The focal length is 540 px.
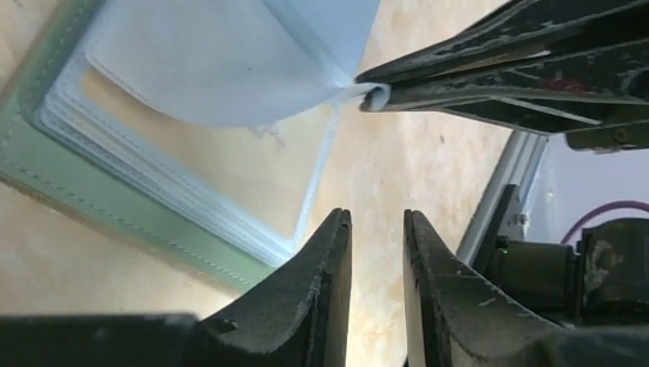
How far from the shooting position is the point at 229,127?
0.178 metres

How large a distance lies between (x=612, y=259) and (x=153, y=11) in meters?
0.342

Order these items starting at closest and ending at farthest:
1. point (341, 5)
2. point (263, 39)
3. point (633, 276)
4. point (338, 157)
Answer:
point (263, 39), point (341, 5), point (338, 157), point (633, 276)

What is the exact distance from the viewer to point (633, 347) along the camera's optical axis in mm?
32

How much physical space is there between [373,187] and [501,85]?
0.428 feet

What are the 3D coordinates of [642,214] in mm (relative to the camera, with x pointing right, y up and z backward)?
(419, -42, -678)

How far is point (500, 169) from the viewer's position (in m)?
0.494

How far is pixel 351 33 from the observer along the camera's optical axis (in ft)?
0.710

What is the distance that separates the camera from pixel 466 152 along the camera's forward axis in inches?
15.73

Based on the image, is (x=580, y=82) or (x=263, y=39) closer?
(x=580, y=82)

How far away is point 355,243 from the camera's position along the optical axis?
25.7 centimetres

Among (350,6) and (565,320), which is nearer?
(350,6)

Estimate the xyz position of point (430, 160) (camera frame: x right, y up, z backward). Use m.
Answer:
(0.067, 0.014, -0.335)

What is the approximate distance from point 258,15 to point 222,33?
1.7cm

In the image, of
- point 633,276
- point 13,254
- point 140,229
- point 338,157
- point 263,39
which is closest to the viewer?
point 13,254

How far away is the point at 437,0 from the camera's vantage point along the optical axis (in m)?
0.338

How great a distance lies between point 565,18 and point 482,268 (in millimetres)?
298

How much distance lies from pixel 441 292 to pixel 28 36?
0.105m

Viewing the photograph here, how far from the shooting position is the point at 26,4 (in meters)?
0.123

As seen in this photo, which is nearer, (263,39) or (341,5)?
(263,39)

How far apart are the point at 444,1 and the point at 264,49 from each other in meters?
0.205

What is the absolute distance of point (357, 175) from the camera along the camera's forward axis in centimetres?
25.6

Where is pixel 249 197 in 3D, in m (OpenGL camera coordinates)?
(-0.025, -0.004, -0.190)
